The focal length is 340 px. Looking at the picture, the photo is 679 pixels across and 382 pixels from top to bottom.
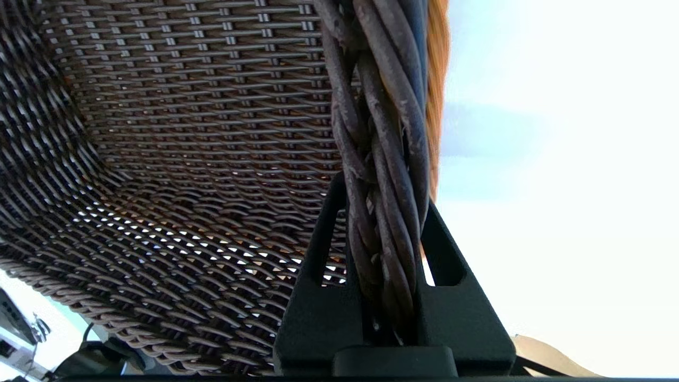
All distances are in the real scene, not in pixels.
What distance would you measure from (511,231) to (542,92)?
0.391ft

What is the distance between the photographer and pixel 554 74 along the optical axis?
230mm

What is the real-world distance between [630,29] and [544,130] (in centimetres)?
7.3

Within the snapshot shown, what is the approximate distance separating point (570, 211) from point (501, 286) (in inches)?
3.86

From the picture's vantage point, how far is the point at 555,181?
26.2 centimetres

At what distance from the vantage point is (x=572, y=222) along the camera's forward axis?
0.885 ft

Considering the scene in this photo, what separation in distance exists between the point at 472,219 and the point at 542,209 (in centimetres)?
5.4

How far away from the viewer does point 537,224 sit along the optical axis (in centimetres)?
28.3

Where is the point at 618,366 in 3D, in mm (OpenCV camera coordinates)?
(254, 161, 313)

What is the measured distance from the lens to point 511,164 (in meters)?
0.268

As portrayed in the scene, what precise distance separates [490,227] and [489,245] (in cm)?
2.0

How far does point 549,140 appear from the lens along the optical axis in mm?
250

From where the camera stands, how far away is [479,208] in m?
0.296

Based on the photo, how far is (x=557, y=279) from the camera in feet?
0.980

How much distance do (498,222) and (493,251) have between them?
31mm

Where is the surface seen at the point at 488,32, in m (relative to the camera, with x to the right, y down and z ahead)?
(0.101, -0.109, 0.232)

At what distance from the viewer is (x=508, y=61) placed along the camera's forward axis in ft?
0.777

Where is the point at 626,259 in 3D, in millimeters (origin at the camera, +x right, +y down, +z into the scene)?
(224, 54, 267)
